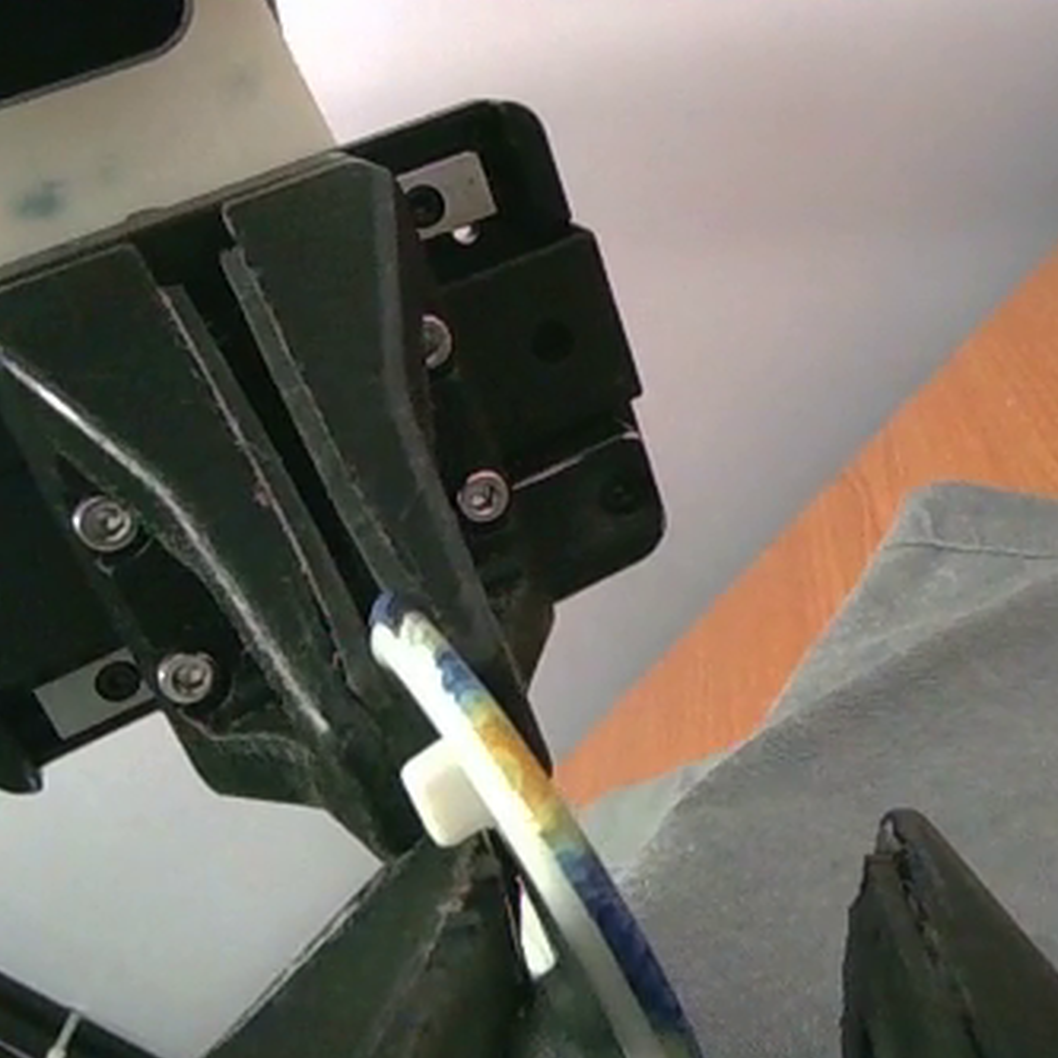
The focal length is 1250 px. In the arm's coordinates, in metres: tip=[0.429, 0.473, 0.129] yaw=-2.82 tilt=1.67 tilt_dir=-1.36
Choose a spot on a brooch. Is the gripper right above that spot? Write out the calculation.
Brooch: at (567, 894)
Going straight down, the gripper lands at: (695, 852)
Offset right in the image: about 0.006 m (as if seen from straight overhead; perspective puts the point's pixel left of the landing spot)
Offset up in the image: about -0.022 m
Image right, in the arm's axes = (cos(yaw), sin(yaw)) = (cos(-2.82), sin(-2.82)) = (-0.949, -0.316)
Image up, in the arm's axes = (-sin(yaw), cos(yaw)) = (0.316, -0.949)
Move = offset right * image right + offset up * image up = 0.006 * (-0.949, -0.316) + (-0.022) * (0.316, -0.949) = (-0.013, 0.019) m
New position = tip + move = (0.429, 0.473) + (-0.013, 0.019) = (0.416, 0.492) m
Length of the move = sqrt((-0.013)^2 + 0.019^2) = 0.023 m
Lined up (within 0.02 m)? 0.023 >= 0.02, so no
